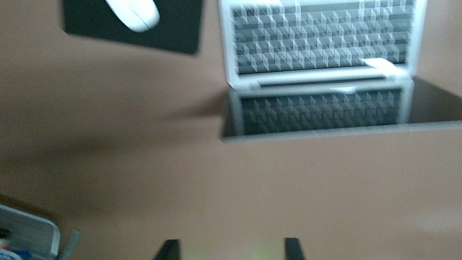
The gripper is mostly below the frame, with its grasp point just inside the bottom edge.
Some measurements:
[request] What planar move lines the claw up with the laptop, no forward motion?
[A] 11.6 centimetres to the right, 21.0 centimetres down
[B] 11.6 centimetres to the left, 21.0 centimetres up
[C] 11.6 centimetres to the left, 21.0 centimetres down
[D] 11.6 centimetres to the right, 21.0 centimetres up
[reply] [D] 11.6 centimetres to the right, 21.0 centimetres up
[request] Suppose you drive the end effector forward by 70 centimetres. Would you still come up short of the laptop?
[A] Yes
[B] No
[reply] [B] No
